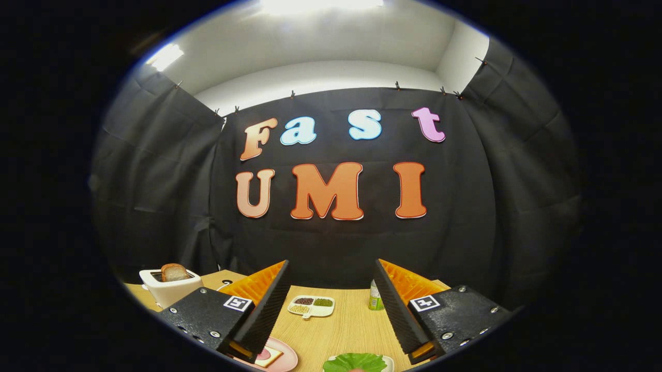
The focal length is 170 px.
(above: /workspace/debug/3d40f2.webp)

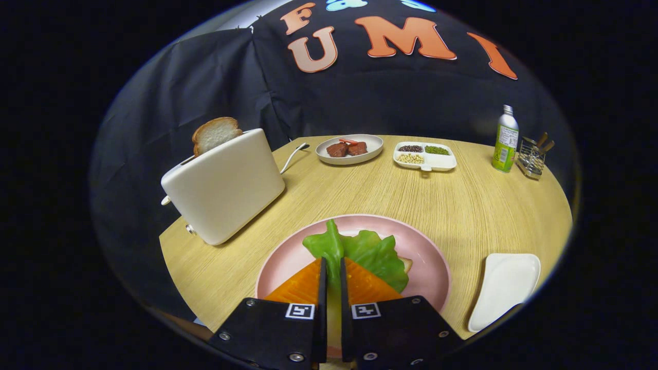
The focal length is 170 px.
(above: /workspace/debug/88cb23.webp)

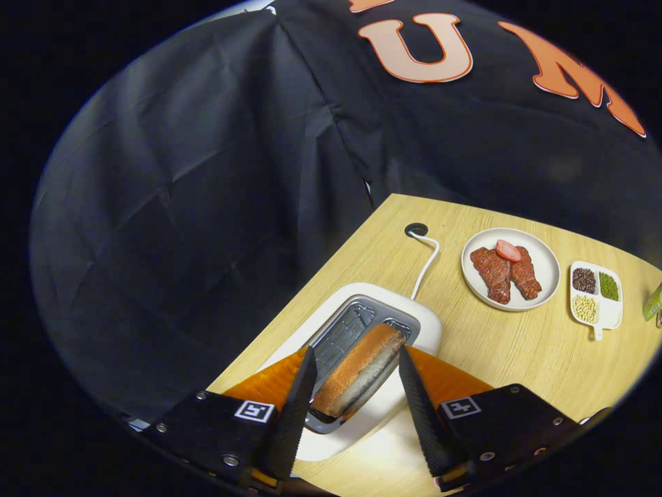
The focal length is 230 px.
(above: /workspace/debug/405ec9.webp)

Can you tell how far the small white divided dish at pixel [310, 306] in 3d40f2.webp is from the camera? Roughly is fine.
about 0.45 m
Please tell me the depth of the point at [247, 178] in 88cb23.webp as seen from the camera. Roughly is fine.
about 0.27 m
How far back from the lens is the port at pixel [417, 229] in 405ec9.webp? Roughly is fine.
about 0.50 m
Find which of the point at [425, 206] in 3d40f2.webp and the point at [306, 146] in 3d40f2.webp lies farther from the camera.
the point at [306, 146] in 3d40f2.webp
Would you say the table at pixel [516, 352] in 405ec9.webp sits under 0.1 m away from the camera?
no
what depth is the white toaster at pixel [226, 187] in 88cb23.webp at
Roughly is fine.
about 0.23 m
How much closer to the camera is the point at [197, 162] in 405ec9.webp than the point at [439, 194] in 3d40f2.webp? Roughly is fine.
0.22 m
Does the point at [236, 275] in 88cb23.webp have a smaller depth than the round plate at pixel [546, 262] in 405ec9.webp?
yes
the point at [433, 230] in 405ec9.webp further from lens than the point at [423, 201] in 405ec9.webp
no
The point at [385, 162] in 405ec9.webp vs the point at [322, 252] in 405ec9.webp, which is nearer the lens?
the point at [385, 162] in 405ec9.webp
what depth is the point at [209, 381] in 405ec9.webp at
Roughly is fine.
about 0.64 m
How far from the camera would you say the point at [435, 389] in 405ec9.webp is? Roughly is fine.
about 0.07 m
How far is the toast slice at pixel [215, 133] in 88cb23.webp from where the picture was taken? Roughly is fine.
about 0.21 m
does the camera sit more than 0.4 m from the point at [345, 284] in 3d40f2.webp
yes
